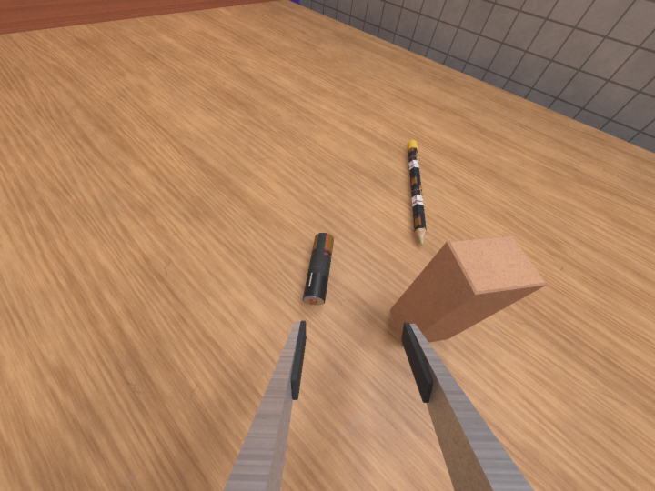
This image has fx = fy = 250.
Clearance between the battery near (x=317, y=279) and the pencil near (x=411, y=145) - 6.8 cm
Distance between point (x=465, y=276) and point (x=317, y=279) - 8.7 cm
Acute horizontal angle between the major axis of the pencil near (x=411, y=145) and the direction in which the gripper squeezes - 83°
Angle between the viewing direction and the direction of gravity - 36°
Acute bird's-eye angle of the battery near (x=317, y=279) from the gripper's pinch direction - 84°
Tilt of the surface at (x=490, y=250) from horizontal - 0°
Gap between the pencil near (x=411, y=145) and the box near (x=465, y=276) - 4.7 cm
